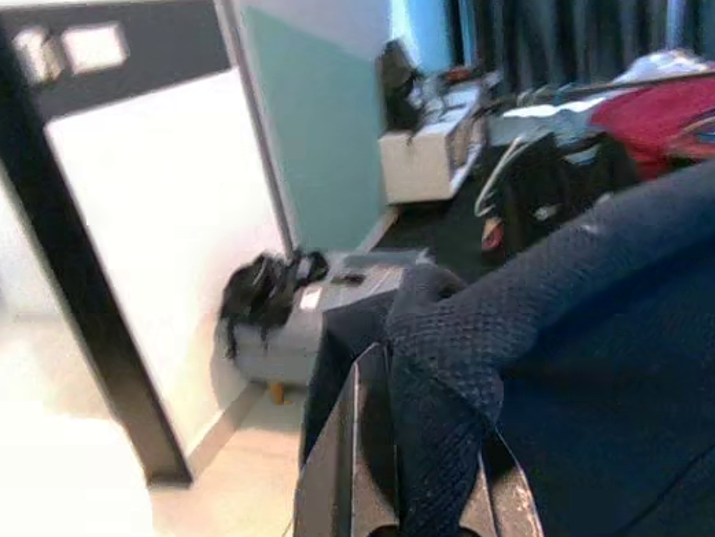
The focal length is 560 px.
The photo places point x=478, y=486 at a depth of 67 mm.
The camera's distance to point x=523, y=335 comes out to 76 mm.
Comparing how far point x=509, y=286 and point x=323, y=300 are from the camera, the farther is point x=323, y=300.
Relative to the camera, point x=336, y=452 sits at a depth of 72 mm.
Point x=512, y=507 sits 66 mm from the camera.
